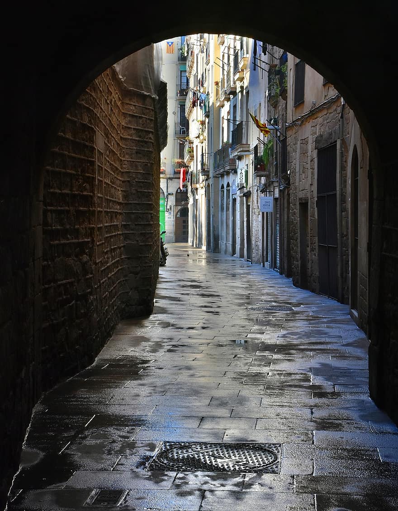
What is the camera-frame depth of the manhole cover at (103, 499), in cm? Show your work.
Edge pixels: (88, 497), (125, 497)
Actual size parallel to the image plane: about 20.7 cm
Size in pixels = 125 - 88 = 37 px
Focal length: about 760 px
Depth = focal length * actual size / size in pixels = 760 * 20.7 / 37 = 425.2 cm
